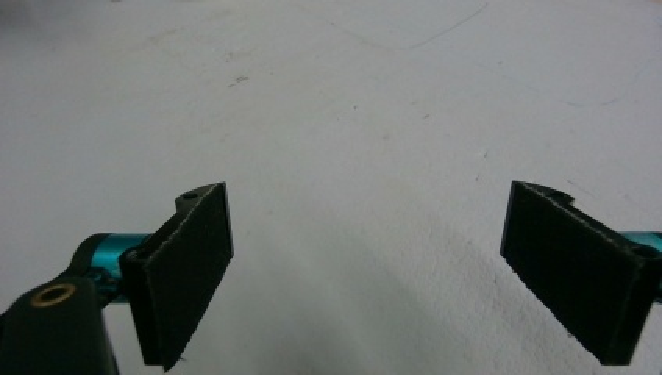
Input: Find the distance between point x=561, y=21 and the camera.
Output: Roughly 28.5cm from the viewpoint.
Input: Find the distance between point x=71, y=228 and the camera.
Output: Roughly 16.2cm from the viewpoint.
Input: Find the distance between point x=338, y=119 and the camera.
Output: Roughly 20.9cm from the viewpoint.
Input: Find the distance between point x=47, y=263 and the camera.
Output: Roughly 15.2cm from the viewpoint.
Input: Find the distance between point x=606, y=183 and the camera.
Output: Roughly 17.5cm from the viewpoint.
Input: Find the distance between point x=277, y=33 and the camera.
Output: Roughly 27.6cm from the viewpoint.
